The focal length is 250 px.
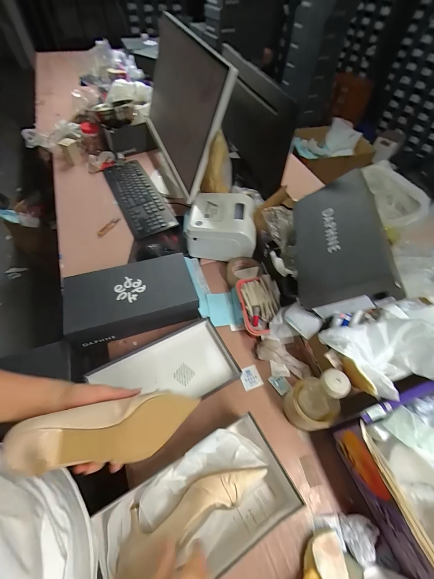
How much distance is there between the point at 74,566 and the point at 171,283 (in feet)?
1.547

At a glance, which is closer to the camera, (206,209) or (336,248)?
(336,248)

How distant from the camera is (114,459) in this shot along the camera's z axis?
0.333 meters

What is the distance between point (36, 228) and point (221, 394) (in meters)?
1.243

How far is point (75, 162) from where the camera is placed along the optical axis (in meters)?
1.020

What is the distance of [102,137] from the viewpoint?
102.4 cm

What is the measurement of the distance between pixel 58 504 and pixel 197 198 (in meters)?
0.704

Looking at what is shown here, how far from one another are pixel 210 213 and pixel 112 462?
604 mm

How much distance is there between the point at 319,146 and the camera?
191.1cm

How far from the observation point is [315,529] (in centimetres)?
43.5

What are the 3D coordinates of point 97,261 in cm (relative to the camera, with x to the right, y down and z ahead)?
(-47.1, -11.2, 100.5)

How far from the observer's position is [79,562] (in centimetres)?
30.2

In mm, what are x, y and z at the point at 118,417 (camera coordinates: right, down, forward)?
(-132, 171, 339)

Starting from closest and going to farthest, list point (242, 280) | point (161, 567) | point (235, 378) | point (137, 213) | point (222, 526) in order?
point (161, 567) → point (222, 526) → point (235, 378) → point (242, 280) → point (137, 213)

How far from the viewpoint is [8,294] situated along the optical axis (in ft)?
4.959

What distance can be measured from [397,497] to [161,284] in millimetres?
560

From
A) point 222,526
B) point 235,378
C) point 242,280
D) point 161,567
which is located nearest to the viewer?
point 161,567

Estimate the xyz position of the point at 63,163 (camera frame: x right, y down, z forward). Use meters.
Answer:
(-0.622, -0.512, 1.030)

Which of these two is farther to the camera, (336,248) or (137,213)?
(137,213)

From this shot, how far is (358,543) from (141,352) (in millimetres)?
514

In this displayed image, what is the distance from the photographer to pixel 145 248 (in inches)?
30.42

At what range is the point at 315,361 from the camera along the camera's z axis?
0.583 metres

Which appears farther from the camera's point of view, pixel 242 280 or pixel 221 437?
pixel 242 280
